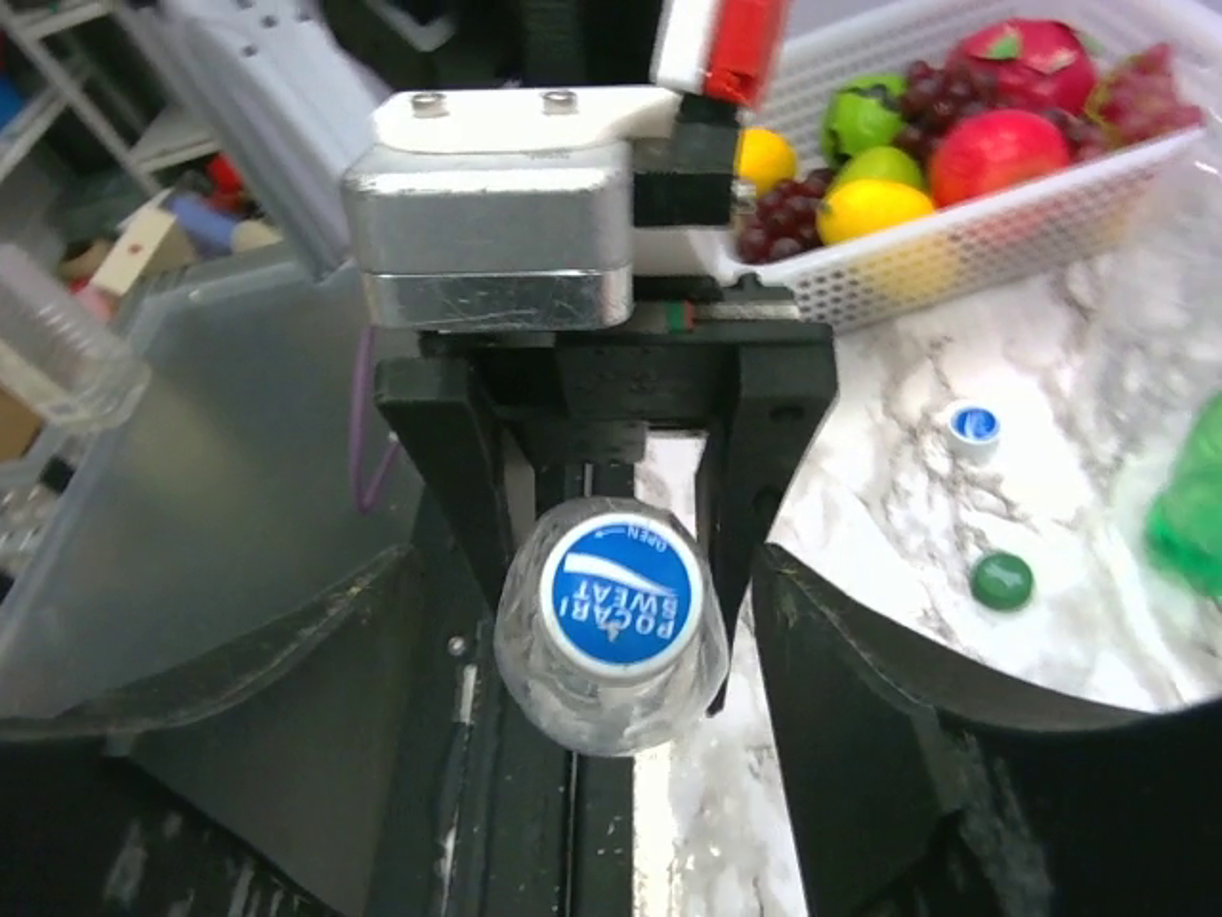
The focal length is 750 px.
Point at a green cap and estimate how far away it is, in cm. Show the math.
Position in the image: (1003, 581)
Edges: (1002, 553), (1002, 610)
Size in pixels = 610 - 553 = 57 px
Real size ≈ 3.0 cm
Depth = focal length · real size / size in pixels = 750 · 3.0 / 57 = 39.5 cm
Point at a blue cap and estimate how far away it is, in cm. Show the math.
Position in the image: (621, 591)
Edges: (621, 512), (621, 677)
Size in pixels = 677 - 512 = 165 px
Real size ≈ 2.8 cm
Depth = focal length · real size / size in pixels = 750 · 2.8 / 165 = 12.7 cm
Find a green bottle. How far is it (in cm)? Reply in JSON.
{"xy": [1186, 514], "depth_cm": 34.0}
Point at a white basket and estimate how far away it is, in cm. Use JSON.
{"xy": [1054, 220], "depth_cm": 46.2}
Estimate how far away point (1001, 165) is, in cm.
44.2
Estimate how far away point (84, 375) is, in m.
0.692
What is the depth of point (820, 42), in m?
0.586
